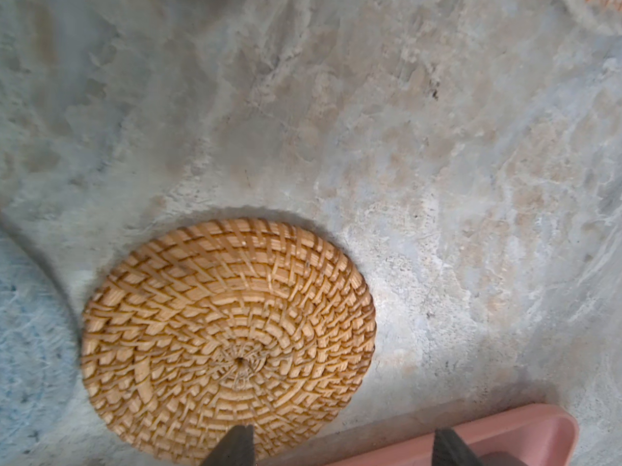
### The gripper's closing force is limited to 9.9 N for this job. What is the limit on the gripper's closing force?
9.9 N

### What distance is there between point (231, 198) and point (322, 109)? In mm, please. Leave out the unit.
40

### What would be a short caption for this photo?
Round woven mat seen from above

### How long would a straight line from point (218, 182) to point (49, 96) be? In mm, please. Leave out the unit.
45

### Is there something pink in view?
Yes, there is a pink object at the bottom edge.

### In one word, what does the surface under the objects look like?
Stone

### Give the 3D distance separating the golden rattan coaster @ (229, 338) and point (459, 129). In mm, please. Leave out the unit.
112

